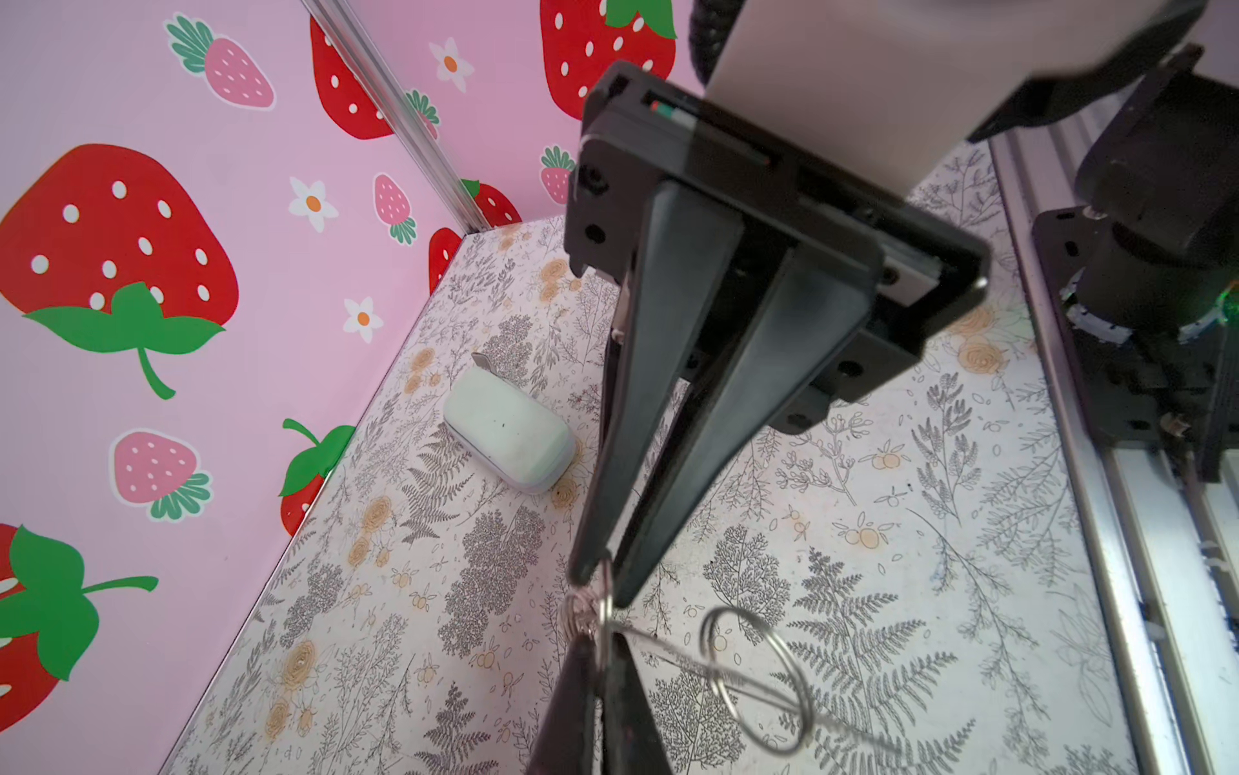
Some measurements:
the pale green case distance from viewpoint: 395 mm
